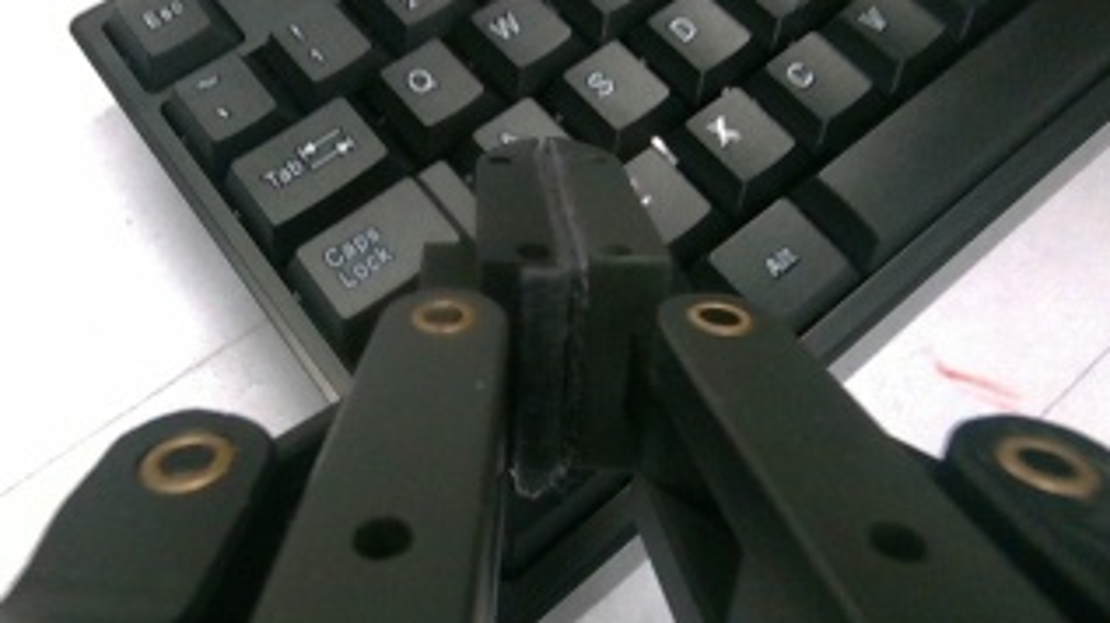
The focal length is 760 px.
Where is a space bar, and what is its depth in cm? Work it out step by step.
Position in the image: (933, 148)
Edge pixels: (1003, 24), (1067, 99)
Apparent size = sqrt((1067 - 1003)**2 + (99 - 24)**2) = 99 px
Physical size ~ 1.7 cm
Depth = focal length * physical size / apparent size = 760 * 1.7 / 99 = 13.1 cm
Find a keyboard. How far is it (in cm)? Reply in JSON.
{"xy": [838, 36], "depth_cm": 13.2}
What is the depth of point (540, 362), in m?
0.082
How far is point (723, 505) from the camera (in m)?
0.062
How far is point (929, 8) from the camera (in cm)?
13.4
